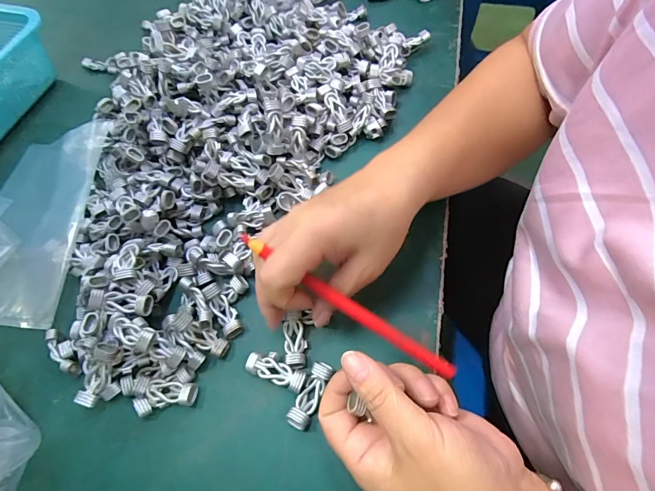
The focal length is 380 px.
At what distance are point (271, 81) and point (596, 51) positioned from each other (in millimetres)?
262

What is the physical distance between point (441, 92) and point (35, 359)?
0.442m

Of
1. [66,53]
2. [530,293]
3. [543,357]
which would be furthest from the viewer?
[66,53]

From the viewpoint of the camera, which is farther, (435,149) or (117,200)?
(117,200)

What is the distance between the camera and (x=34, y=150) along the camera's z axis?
435 millimetres

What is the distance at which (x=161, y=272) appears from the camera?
330mm

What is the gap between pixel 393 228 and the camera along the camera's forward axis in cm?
24.4

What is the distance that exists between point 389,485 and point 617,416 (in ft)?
0.371

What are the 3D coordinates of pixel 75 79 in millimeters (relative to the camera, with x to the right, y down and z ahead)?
(-329, -217, 500)

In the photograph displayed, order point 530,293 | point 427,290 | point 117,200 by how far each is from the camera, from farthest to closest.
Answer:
point 117,200
point 427,290
point 530,293

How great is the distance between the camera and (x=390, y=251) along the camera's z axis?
25.0cm

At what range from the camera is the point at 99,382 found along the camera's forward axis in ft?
0.925

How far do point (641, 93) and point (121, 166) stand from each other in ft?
1.317

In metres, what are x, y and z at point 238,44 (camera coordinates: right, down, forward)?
(-0.097, -0.220, 0.419)

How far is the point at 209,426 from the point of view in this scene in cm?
27.0

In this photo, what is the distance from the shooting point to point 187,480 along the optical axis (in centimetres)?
25.4

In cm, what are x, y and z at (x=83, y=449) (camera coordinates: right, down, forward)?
(-17.5, 14.6, 27.5)

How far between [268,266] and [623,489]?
0.670ft

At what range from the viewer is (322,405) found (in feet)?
0.742

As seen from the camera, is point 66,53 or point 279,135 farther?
point 66,53

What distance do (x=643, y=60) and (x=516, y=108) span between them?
0.097 meters

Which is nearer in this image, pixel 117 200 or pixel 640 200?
pixel 640 200

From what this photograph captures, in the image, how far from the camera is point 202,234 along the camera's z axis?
341 millimetres
